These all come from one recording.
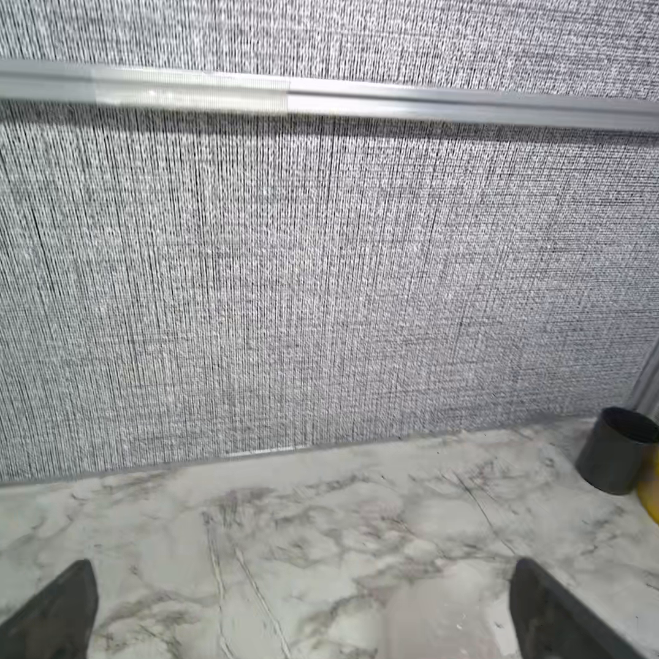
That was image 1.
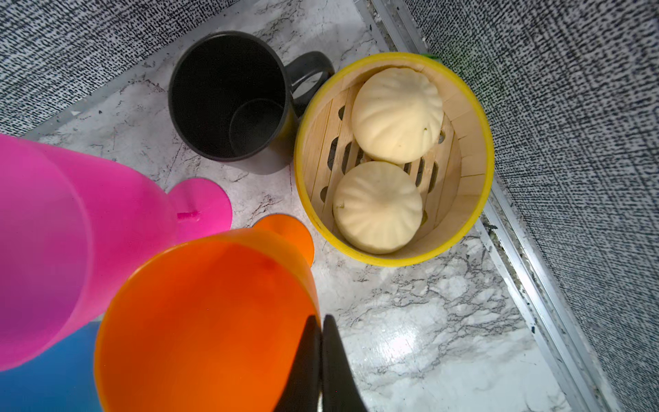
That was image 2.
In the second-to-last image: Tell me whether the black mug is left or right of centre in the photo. right
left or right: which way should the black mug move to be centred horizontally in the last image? right
